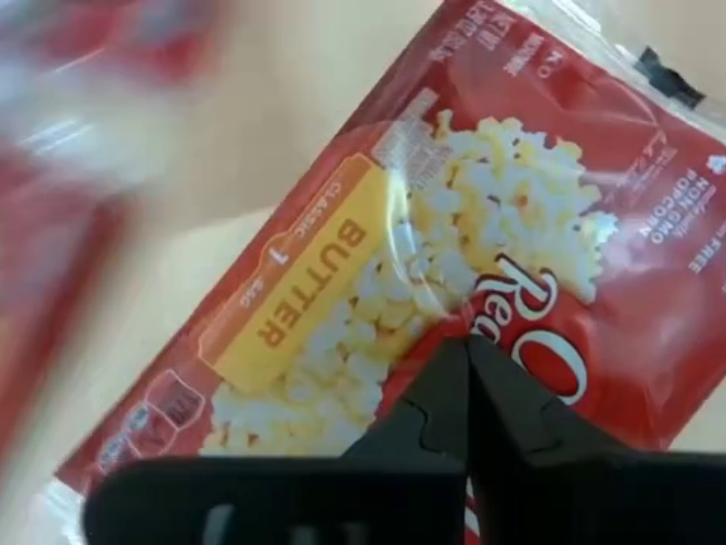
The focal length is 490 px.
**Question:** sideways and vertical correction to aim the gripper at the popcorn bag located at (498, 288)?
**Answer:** Translate 0.8 cm right and 1.7 cm up.

